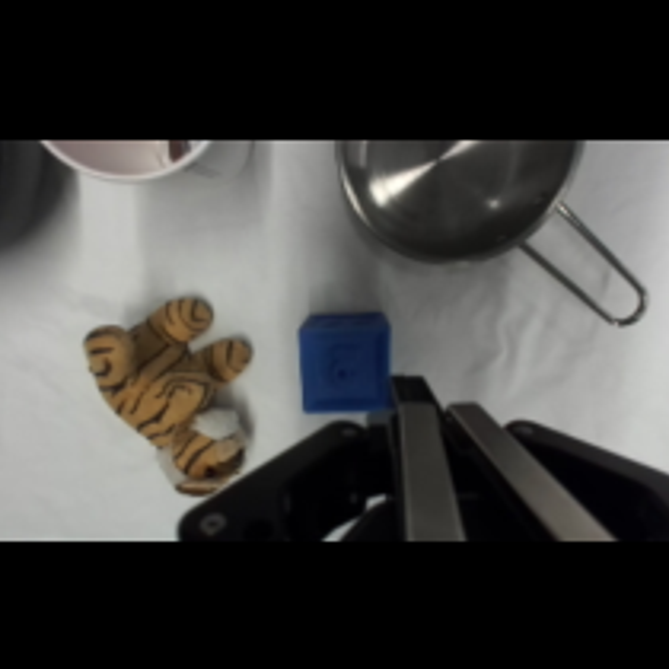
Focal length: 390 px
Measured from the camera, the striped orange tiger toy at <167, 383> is 238 millimetres away.
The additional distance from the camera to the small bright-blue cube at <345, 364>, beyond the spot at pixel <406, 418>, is 130 millimetres.
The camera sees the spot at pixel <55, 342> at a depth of 301 millimetres.
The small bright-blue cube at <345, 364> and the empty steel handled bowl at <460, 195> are 142 millimetres apart.
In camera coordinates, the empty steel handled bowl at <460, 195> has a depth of 267 millimetres.
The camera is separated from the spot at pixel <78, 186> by 278 millimetres.
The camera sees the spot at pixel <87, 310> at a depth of 295 millimetres.
